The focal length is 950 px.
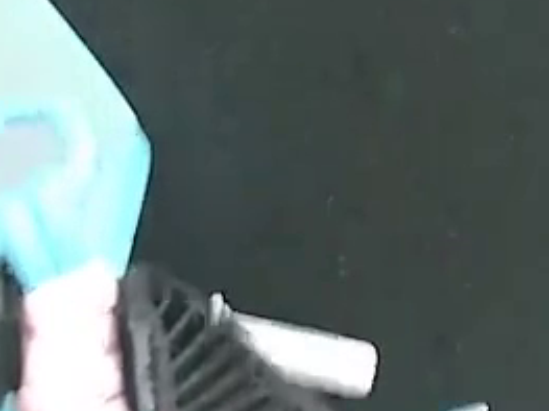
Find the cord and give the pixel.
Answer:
(74, 395)

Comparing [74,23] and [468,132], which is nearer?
[74,23]

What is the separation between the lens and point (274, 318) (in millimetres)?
357

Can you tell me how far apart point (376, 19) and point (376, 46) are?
1.2cm

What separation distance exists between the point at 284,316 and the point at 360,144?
7.6cm

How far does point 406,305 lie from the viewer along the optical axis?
1.259ft

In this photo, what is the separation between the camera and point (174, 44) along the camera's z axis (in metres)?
0.353

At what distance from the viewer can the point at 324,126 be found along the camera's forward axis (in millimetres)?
378

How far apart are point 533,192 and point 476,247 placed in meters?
0.038

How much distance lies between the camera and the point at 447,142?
0.404 meters

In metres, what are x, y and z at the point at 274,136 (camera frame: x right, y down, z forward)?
(0.000, -0.026, 0.367)

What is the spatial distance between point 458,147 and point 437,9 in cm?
5.9

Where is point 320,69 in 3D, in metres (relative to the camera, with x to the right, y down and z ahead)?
(0.018, -0.054, 0.381)

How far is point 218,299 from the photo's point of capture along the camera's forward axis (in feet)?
1.139

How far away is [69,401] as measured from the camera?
0.423ft

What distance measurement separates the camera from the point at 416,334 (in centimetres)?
38.4
